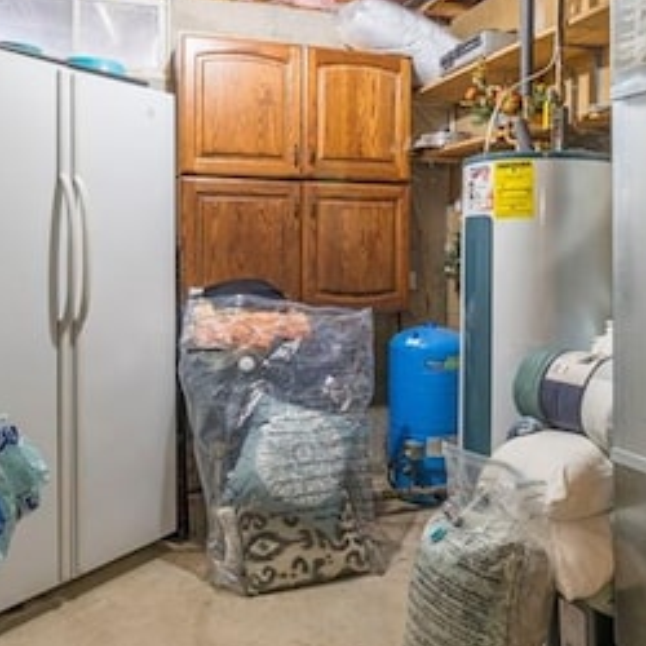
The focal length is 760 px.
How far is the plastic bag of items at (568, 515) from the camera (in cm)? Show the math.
Opposite edges: (518, 435), (598, 596)
Real size ~ 41.7 cm
Size in pixels = sqrt((598 - 518)**2 + (596 - 435)**2) = 180 px
Distance from the camera = focal length * real size / size in pixels = 760 * 41.7 / 180 = 176.1 cm
